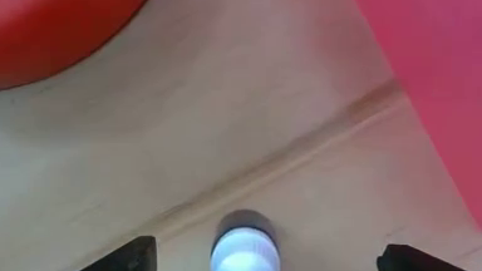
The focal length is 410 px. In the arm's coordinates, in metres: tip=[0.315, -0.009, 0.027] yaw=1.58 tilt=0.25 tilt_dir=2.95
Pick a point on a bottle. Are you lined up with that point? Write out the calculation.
Bottle: at (246, 265)
Where the gripper would land: (270, 253)
Gap right in the image ≈ -0.007 m
Gap up in the image ≈ -0.002 m
Image right, in the arm's axes = (cos(yaw), sin(yaw)) = (cos(1.58), sin(1.58)) = (-0.009, 1.000)
Image up, in the arm's axes = (-sin(yaw), cos(yaw)) = (-1.000, -0.009)
Move = gap right × image right + gap up × image up = -0.007 × (-0.009, 1.000) + (-0.002) × (-1.000, -0.009) = (0.002, -0.007) m
Goal = tip + move = (0.315, -0.009) + (0.002, -0.007) = (0.317, -0.016) m
Distance to move = √(0.002² + (-0.007)²) = 0.007 m
Lined up (within 0.02 m)? 0.007 < 0.02, so yes
